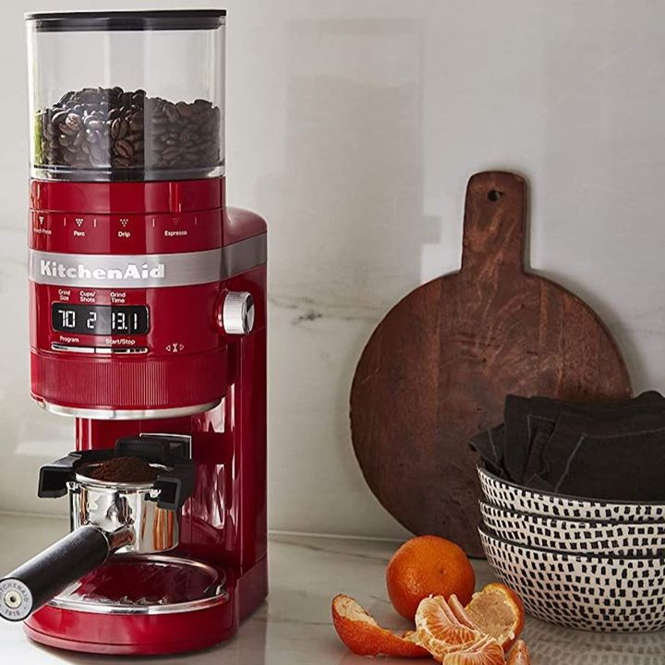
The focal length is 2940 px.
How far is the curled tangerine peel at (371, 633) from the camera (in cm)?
193.1
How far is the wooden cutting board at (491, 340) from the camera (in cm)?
214.3
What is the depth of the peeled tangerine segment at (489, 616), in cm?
193.3
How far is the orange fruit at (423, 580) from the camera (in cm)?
198.9
